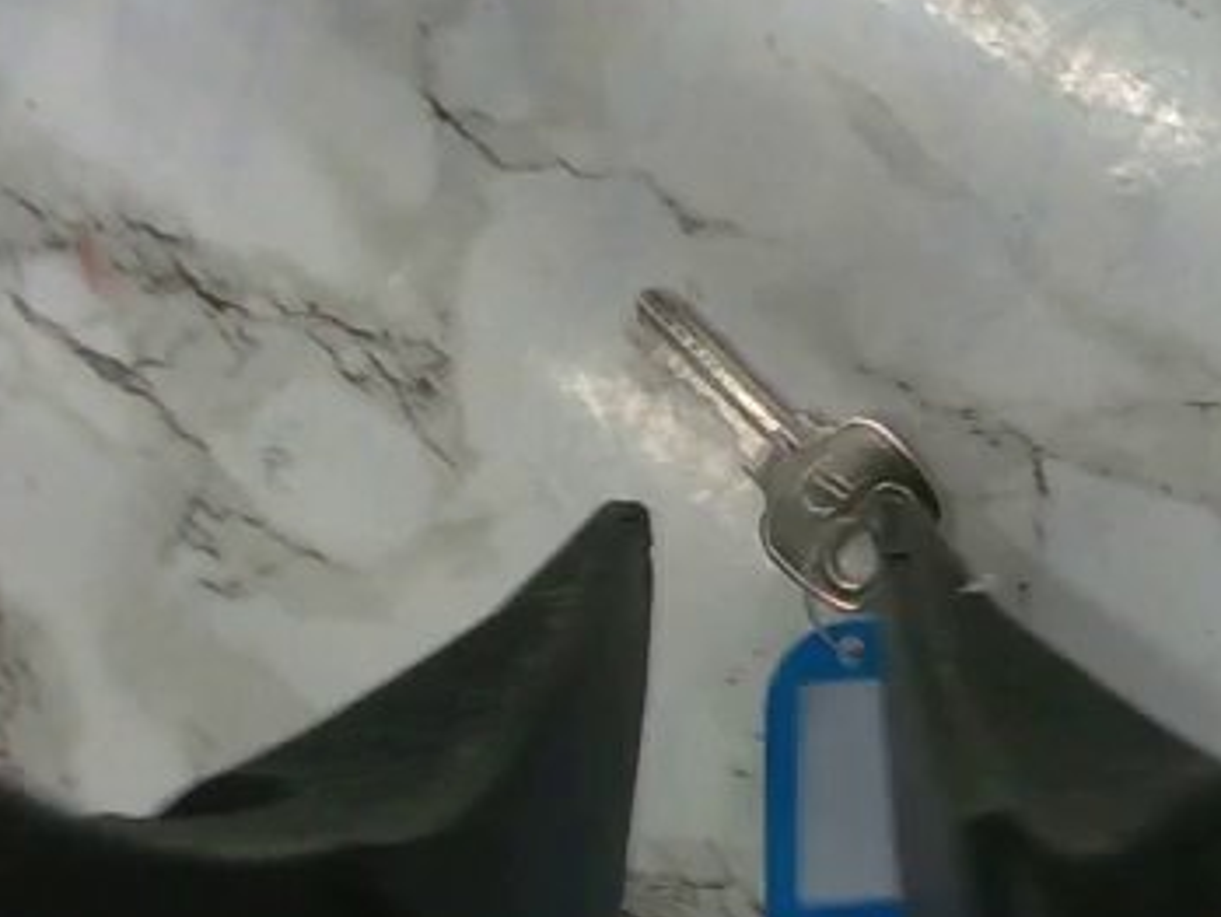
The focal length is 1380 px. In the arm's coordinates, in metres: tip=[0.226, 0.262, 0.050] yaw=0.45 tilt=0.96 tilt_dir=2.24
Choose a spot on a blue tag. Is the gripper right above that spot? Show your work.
Blue tag: at (827, 803)
Spot straight below the gripper: (859, 516)
Offset right in the image ≈ -0.004 m
Offset up in the image ≈ -0.037 m
Image right, in the arm's axes = (cos(yaw), sin(yaw)) = (cos(0.45), sin(0.45)) = (0.900, 0.435)
Image up, in the arm's axes = (-sin(yaw), cos(yaw)) = (-0.435, 0.900)
Move = offset right · image right + offset up · image up = -0.004 · (0.900, 0.435) + (-0.037) · (-0.435, 0.900) = (0.012, -0.035) m
Goal = tip + move = (0.226, 0.262) + (0.012, -0.035) = (0.238, 0.227) m
Distance to move = √(0.012² + (-0.035)²) = 0.037 m
Lined up (within 0.02 m)? 0.037 ≥ 0.02, so no
